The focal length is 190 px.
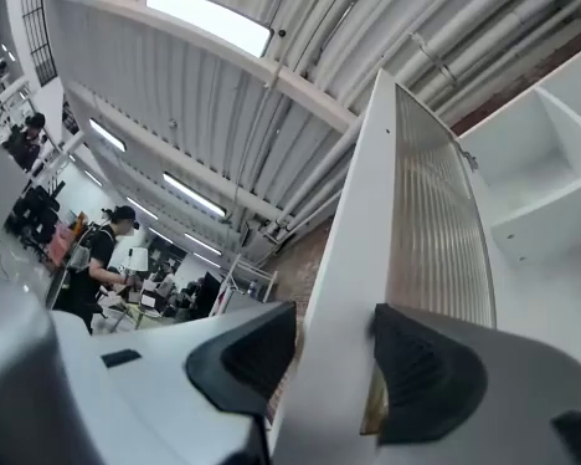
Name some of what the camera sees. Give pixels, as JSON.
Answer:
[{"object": "cabinet door", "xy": [394, 213]}]

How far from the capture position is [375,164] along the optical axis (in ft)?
0.430

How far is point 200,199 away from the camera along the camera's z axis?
303.3 centimetres

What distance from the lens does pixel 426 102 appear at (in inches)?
27.54

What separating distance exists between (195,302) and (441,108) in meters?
4.042

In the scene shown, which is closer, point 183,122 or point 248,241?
point 183,122

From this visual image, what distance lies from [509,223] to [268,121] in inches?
79.16

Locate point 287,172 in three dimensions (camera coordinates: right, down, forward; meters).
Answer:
(-0.054, -0.754, 2.310)

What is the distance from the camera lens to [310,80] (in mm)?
1222

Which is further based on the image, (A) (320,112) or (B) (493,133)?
(A) (320,112)

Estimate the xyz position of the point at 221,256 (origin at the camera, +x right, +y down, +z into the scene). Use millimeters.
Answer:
(-1739, 615, 4785)

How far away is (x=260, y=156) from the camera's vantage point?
2234mm

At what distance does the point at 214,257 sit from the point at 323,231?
373.6 centimetres

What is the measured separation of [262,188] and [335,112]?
6.004 feet

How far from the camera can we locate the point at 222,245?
15.625 feet

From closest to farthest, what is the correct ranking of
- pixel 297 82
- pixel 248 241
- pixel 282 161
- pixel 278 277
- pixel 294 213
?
pixel 297 82 → pixel 282 161 → pixel 294 213 → pixel 278 277 → pixel 248 241

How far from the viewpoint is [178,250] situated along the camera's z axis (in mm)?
4692

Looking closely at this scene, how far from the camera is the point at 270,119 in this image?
172.9cm
